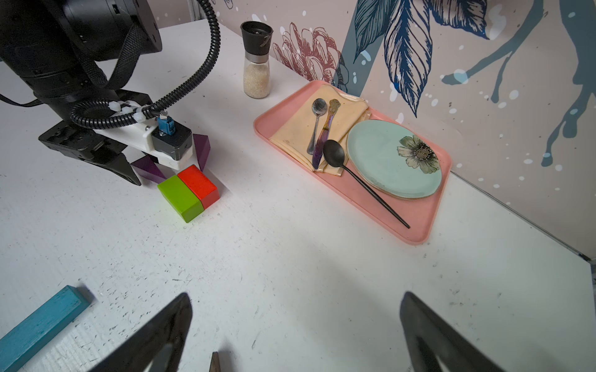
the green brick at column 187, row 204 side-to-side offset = 0.156 m left.
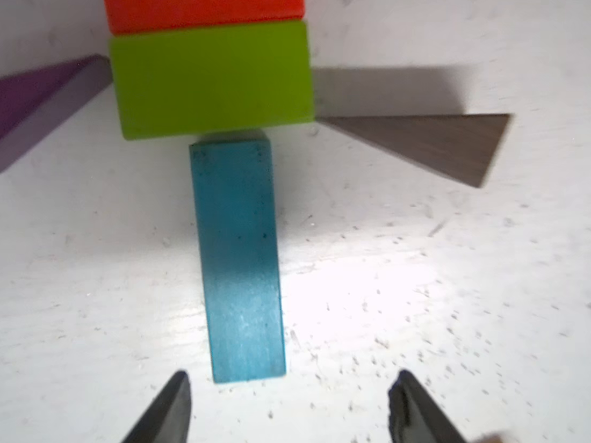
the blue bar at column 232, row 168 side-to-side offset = 0.021 m left.
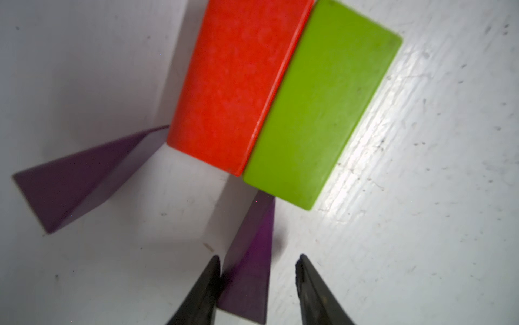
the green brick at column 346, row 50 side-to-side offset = 0.027 m right.
